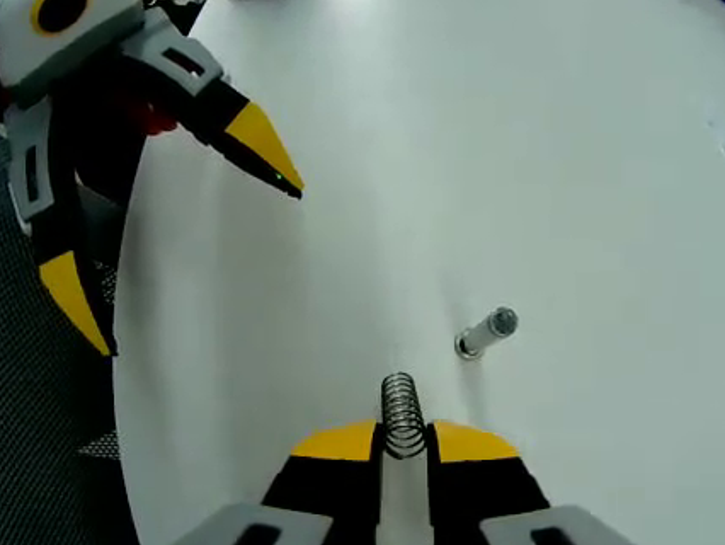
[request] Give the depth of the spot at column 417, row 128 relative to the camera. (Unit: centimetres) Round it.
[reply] It's roughly 23 centimetres from the lens.
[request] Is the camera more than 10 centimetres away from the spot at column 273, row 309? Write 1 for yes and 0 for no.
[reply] 1
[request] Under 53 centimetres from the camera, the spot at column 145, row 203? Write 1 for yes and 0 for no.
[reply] 1
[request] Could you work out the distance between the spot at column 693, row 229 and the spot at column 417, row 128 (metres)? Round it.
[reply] About 0.24 metres, straight-line.
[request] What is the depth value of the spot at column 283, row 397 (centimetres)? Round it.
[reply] Estimated at 18 centimetres.
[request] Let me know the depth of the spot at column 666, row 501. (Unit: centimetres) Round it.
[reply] Roughly 13 centimetres from the viewpoint.
